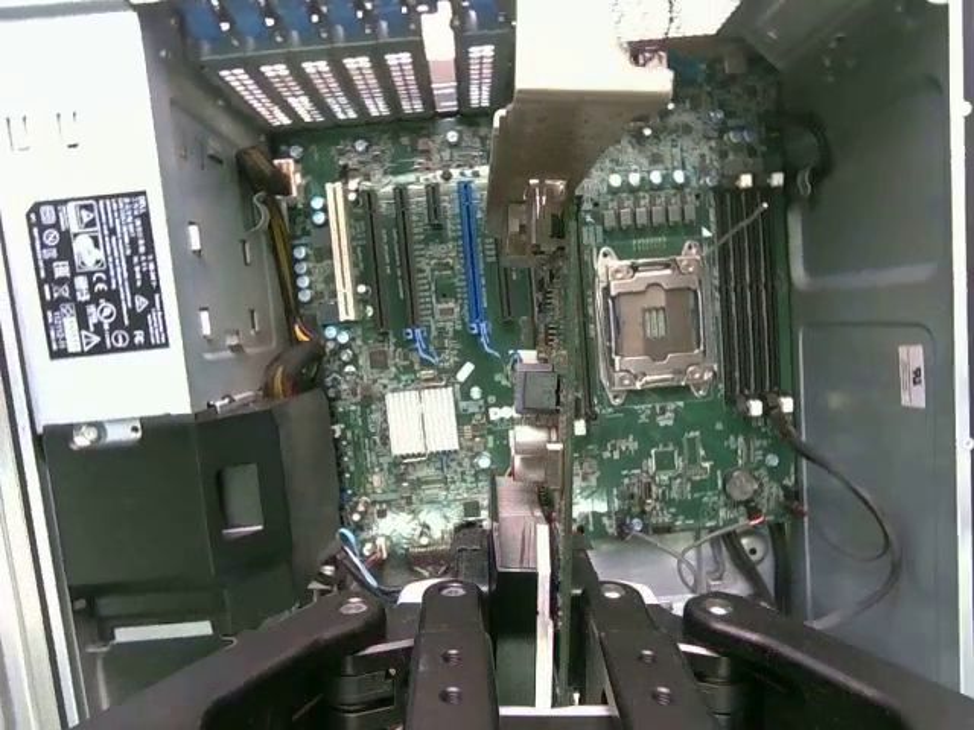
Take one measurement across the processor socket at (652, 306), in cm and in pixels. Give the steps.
Actual span ≈ 8.3 cm
Endpoints: (649, 259), (659, 386)
Apparent span = sqrt((659 - 649)^2 + (386 - 259)^2) = 127 px
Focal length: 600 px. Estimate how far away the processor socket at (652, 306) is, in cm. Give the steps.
Distance from the camera = focal length * actual span / apparent span = 600 * 8.3 / 127 = 39.2 cm
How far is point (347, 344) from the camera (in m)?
0.391
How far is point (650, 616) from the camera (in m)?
0.101
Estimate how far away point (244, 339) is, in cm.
31.6
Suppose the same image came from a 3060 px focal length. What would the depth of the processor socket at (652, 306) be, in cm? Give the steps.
Distance from the camera = focal length * actual span / apparent span = 3060 * 8.3 / 127 = 200.0 cm
